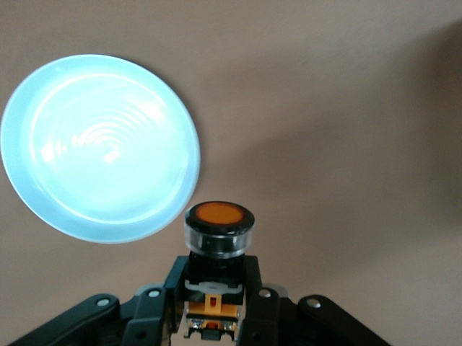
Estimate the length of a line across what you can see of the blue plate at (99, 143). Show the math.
Real span: about 18.5 cm
Opposite edges: (99, 55), (99, 242)
Apparent span = 242 - 55 = 187 px
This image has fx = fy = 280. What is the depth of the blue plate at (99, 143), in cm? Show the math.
Depth = focal length * real span / apparent span = 280 * 18.5 / 187 = 27.7 cm
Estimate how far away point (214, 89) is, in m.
0.28
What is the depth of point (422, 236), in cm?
35.3
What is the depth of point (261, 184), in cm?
31.5
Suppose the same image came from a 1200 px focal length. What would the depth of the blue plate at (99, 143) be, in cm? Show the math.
Depth = focal length * real span / apparent span = 1200 * 18.5 / 187 = 118.7 cm
